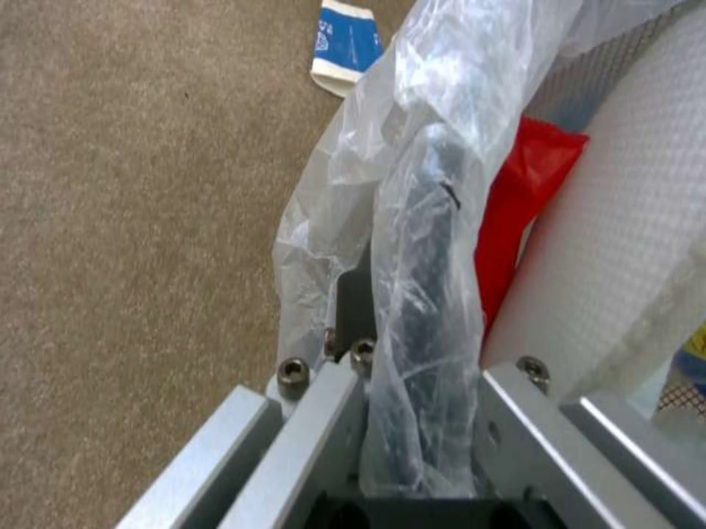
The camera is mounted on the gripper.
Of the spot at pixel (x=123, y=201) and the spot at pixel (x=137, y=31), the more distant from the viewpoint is the spot at pixel (x=137, y=31).
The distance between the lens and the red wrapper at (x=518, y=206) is 16.1 centimetres.
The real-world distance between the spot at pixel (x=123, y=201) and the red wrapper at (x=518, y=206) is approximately 34.7 centimetres.
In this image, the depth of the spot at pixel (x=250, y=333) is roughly 35.1 centimetres.
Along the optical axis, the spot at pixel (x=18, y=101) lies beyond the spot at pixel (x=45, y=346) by 4.6 centimetres.
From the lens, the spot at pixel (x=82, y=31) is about 38.0 centimetres away.
